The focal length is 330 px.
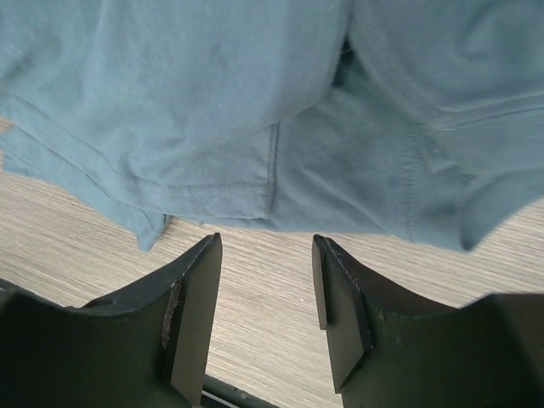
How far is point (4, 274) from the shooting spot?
0.333m

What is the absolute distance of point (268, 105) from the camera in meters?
0.164

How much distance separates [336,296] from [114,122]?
18.4 centimetres

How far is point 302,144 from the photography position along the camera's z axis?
0.196 metres

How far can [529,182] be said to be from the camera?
0.165 metres

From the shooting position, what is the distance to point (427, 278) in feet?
0.645

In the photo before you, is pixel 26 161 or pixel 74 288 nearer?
pixel 26 161

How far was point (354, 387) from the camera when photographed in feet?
0.273

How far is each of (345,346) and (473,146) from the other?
13.2cm

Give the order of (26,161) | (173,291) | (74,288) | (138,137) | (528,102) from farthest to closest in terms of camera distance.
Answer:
(74,288) > (26,161) > (138,137) > (528,102) > (173,291)

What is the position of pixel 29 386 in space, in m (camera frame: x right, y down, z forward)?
(-0.028, 0.021, 0.039)

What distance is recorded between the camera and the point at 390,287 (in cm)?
8.7

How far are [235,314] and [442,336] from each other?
0.223 metres

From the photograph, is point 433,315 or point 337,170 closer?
point 433,315

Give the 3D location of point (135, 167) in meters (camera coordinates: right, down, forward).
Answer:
(-0.091, -0.024, 0.220)

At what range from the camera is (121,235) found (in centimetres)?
26.6

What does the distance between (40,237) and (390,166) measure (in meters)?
0.303

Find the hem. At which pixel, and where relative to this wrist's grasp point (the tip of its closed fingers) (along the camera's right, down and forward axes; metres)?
(213, 191), offset (-0.036, -0.026, 0.068)
